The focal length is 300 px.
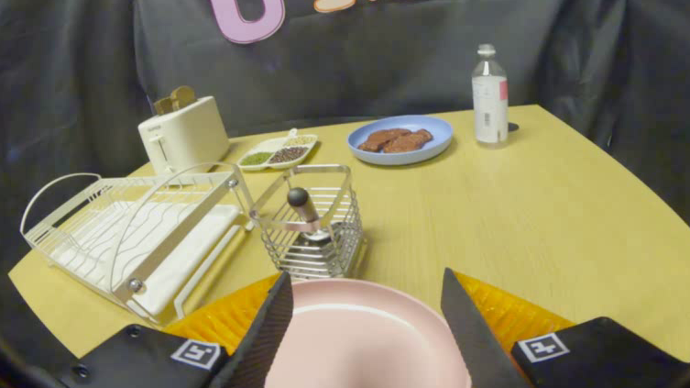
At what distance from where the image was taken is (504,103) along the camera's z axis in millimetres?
413

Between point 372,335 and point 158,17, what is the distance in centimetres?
122.6

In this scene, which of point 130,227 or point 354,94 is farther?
point 354,94

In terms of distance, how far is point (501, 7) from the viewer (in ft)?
1.74

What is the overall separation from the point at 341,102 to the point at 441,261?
2.191 feet

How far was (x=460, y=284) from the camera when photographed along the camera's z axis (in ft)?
0.41

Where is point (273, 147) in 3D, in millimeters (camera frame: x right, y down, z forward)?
(-159, -115, 641)

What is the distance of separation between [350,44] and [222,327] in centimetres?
81.0

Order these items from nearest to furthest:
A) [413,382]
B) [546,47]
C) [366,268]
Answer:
1. [413,382]
2. [366,268]
3. [546,47]

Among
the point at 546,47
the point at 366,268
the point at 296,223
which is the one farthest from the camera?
the point at 546,47

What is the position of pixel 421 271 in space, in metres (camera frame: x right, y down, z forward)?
(0.076, 0.093, 0.291)

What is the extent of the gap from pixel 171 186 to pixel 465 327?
663 millimetres

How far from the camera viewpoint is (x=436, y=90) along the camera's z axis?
0.72 metres

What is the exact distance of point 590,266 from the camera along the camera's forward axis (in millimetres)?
217

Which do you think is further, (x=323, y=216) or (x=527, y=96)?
(x=527, y=96)

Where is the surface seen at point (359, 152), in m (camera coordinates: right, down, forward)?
(0.024, -0.079, 0.501)

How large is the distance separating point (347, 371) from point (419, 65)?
764 millimetres

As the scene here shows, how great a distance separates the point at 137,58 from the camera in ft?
2.74

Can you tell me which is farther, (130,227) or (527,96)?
(527,96)

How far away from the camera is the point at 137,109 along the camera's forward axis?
2.985 feet

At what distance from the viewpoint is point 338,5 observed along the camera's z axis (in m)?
0.66

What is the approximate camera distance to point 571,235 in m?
0.26

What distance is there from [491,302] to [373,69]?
0.77m
